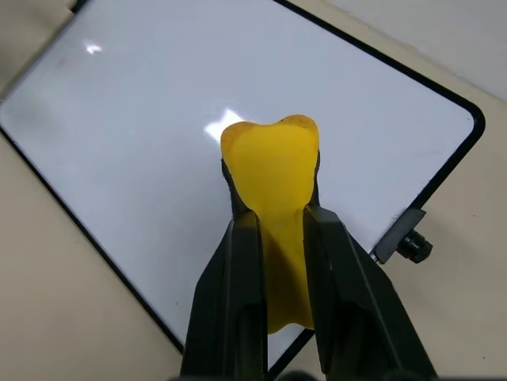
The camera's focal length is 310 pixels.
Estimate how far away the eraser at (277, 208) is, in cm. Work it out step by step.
True size ≈ 6.4 cm
Edges: (268, 124), (290, 323)
Size in pixels = sqrt((290 - 268)^2 + (323 - 124)^2) = 200 px
Depth = focal length * true size / size in pixels = 310 * 6.4 / 200 = 9.9 cm
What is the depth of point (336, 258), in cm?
7.0
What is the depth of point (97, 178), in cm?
20.5
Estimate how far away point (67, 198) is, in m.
0.208
